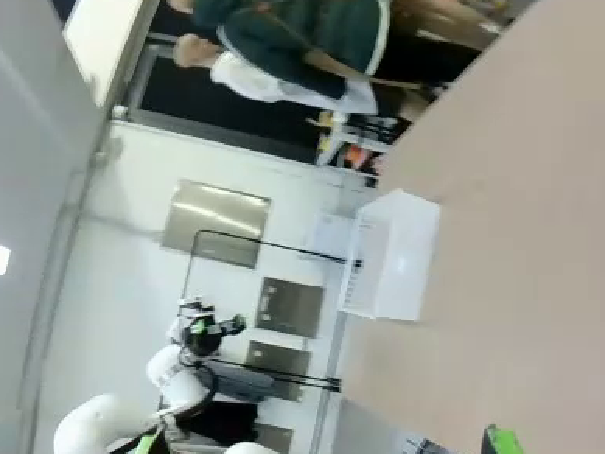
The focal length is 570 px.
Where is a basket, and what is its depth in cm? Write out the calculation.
Location: (394, 257)
Edge pixels: (379, 318), (404, 191)
Size in pixels = √((404 − 379)² + (318 − 191)²) = 129 px
Physical size ≈ 19.9 cm
Distance from the camera = focal length × physical size / size in pixels = 570 × 19.9 / 129 = 87.9 cm
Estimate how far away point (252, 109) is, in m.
4.608
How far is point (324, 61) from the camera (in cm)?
223.6
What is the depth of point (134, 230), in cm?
427.4
